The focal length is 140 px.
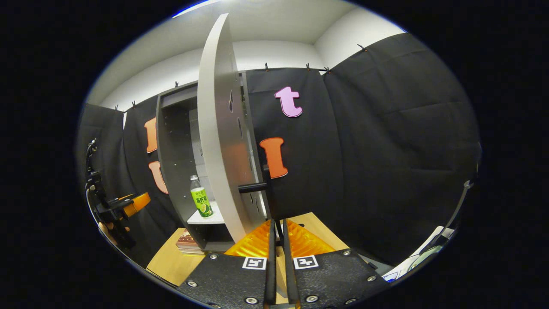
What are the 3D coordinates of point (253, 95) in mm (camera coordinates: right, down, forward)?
(-75, -240, 415)

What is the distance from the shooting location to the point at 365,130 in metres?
0.381

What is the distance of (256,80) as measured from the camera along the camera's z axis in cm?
41.6

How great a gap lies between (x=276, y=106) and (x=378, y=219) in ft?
1.962

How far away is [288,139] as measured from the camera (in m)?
0.455

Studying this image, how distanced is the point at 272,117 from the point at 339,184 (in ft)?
1.328

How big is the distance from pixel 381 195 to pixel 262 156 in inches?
17.37

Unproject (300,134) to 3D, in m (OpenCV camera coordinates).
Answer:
(0.089, -0.090, 0.465)

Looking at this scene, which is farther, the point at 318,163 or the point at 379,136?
the point at 318,163

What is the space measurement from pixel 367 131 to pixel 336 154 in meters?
0.169

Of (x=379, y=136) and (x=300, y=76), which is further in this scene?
(x=300, y=76)

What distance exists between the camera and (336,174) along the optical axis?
0.510m

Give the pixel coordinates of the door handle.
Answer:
(253, 188)

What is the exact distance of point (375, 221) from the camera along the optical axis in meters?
0.354

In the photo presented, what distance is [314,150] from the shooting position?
1.571 feet

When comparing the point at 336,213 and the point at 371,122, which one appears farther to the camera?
the point at 336,213

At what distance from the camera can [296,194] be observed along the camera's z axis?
0.474 m

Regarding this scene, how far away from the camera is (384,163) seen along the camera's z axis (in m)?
0.326
